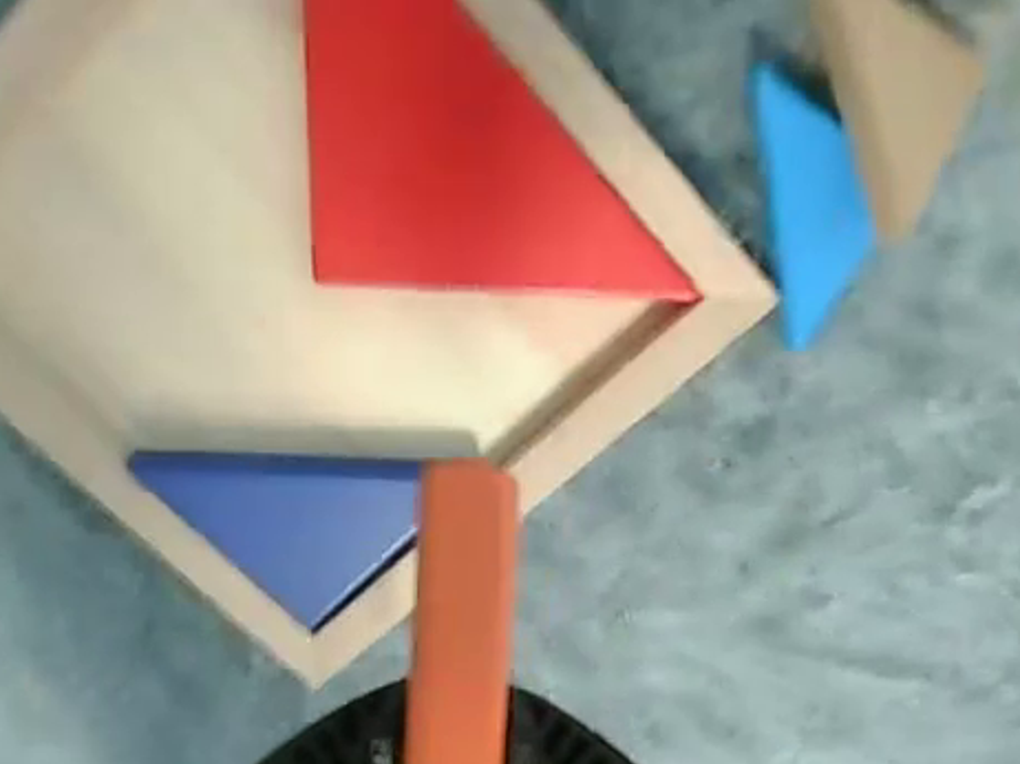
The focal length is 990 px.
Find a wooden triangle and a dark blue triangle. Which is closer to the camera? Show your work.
Wooden triangle: at (908, 80), depth: about 15.8 cm
Dark blue triangle: at (307, 526), depth: about 19.3 cm
Compare the depths: 15.8 < 19.3
Closer to the camera: wooden triangle
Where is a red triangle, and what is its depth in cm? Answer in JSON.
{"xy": [451, 184], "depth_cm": 16.8}
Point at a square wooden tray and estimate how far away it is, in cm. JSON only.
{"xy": [87, 230], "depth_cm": 18.0}
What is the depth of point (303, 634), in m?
0.203
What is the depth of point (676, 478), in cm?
19.9
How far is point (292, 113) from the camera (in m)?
0.172
